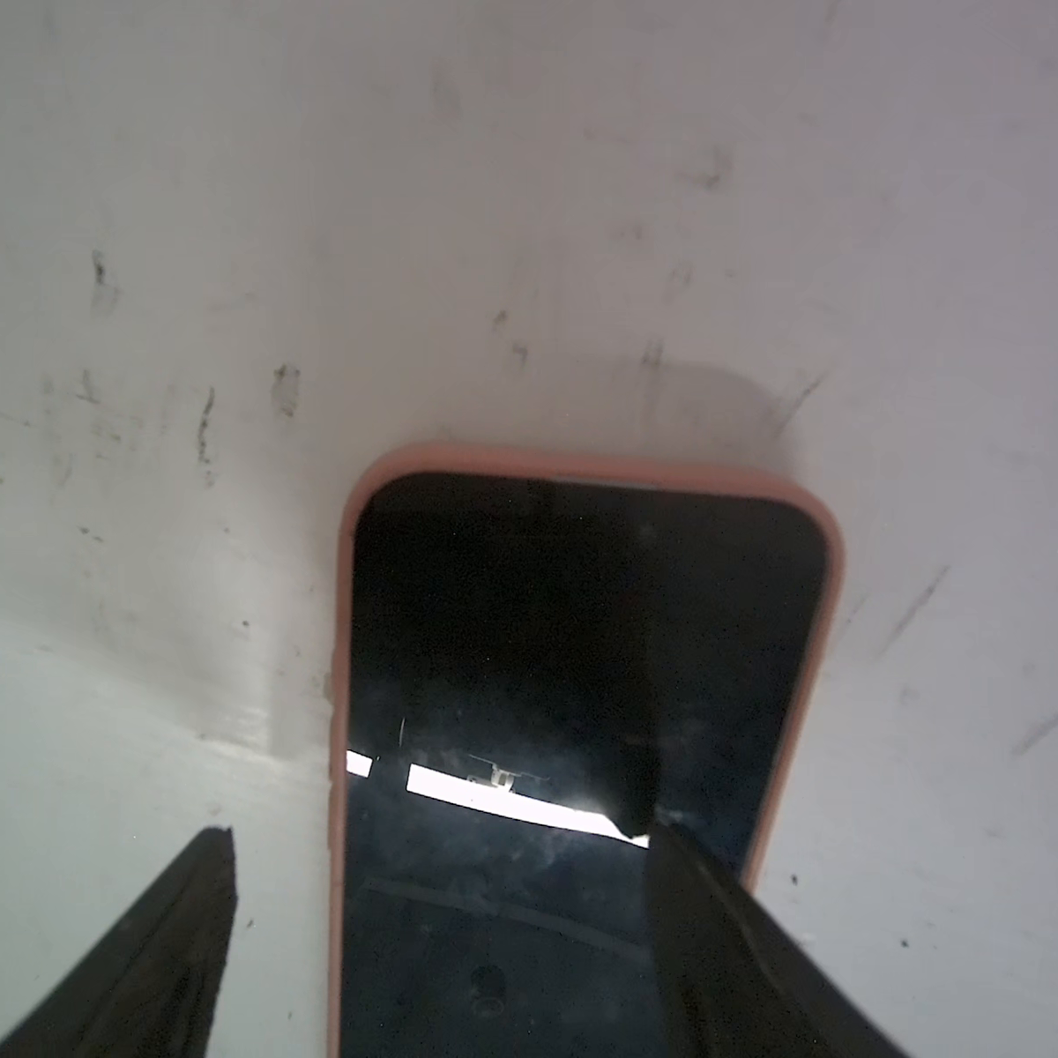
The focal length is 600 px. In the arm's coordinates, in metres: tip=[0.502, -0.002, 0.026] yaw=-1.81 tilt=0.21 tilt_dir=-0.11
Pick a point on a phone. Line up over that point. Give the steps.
Phone: at (589, 611)
Spot straight below the gripper: (441, 829)
Error right in the picture ~ 0.023 m
Error up in the picture ~ 0.038 m
Picture right, in the arm's axes = (cos(yaw), sin(yaw)) = (cos(-1.81), sin(-1.81)) = (-0.237, -0.972)
Picture up, in the arm's axes = (-sin(yaw), cos(yaw)) = (0.972, -0.237)
Move = error right * picture right + error up * picture up = 0.023 * (-0.237, -0.972) + 0.038 * (0.972, -0.237) = (0.031, -0.031) m
Goal = tip + move = (0.502, -0.002) + (0.031, -0.031) = (0.533, -0.033) m
Distance to move = sqrt(0.031**2 + (-0.031)**2) = 0.044 m
Lined up before moving (within 0.02 m)? 0.044 >= 0.02, so no
